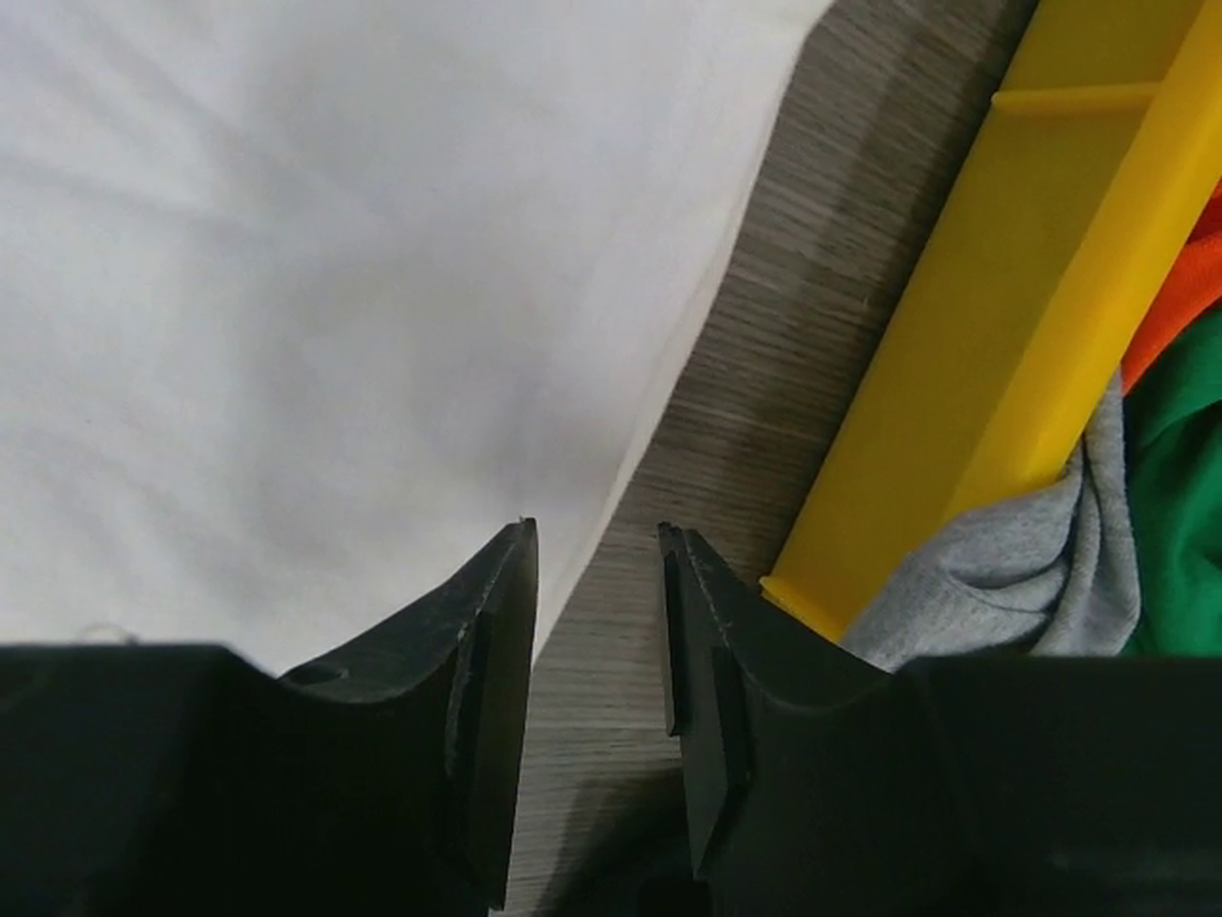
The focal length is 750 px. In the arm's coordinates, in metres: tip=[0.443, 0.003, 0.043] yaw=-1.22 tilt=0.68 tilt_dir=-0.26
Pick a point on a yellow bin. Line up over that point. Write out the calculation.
Yellow bin: pixel (1093, 170)
Spot straight below the gripper: (555, 503)
Error right in the image: about 0.094 m
Error up in the image: about 0.072 m
Image right, in the arm's axes = (cos(yaw), sin(yaw)) = (cos(-1.22), sin(-1.22)) = (0.344, -0.939)
Image up, in the arm's axes = (-sin(yaw), cos(yaw)) = (0.939, 0.344)
Move = error right * image right + error up * image up = 0.094 * (0.344, -0.939) + 0.072 * (0.939, 0.344) = (0.100, -0.063) m
New position = tip + move = (0.443, 0.003) + (0.100, -0.063) = (0.543, -0.060) m
Distance to move = sqrt(0.100^2 + (-0.063)^2) = 0.118 m
Lined up already (within 0.02 m)? 0.118 >= 0.02, so no
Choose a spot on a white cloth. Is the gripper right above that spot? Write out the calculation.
White cloth: pixel (363, 268)
Spot straight below the gripper: (555, 503)
Error right in the image: about -0.037 m
Error up in the image: about 0.054 m
Image right, in the arm's axes = (cos(yaw), sin(yaw)) = (cos(-1.22), sin(-1.22)) = (0.344, -0.939)
Image up, in the arm's axes = (-sin(yaw), cos(yaw)) = (0.939, 0.344)
Move = error right * image right + error up * image up = -0.037 * (0.344, -0.939) + 0.054 * (0.939, 0.344) = (0.038, 0.053) m
New position = tip + move = (0.443, 0.003) + (0.038, 0.053) = (0.481, 0.056) m
Distance to move = sqrt(0.038^2 + 0.053^2) = 0.065 m
Lined up (within 0.02 m)? 0.065 >= 0.02, so no
